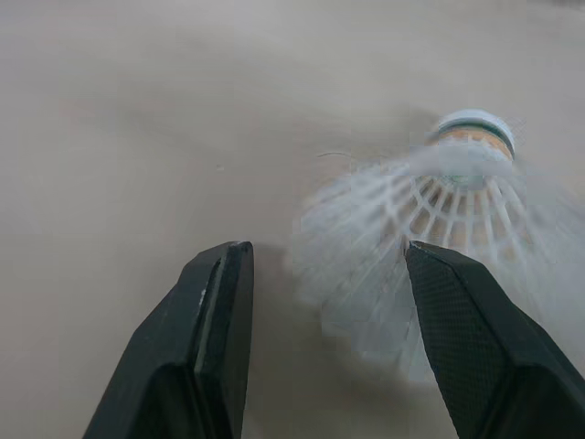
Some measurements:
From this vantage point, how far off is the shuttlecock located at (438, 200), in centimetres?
11.4
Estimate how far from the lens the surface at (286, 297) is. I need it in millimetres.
95
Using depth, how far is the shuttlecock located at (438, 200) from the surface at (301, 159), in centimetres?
4.6
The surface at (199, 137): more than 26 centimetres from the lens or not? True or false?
False
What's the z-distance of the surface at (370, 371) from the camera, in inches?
3.4
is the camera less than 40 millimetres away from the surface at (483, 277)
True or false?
False
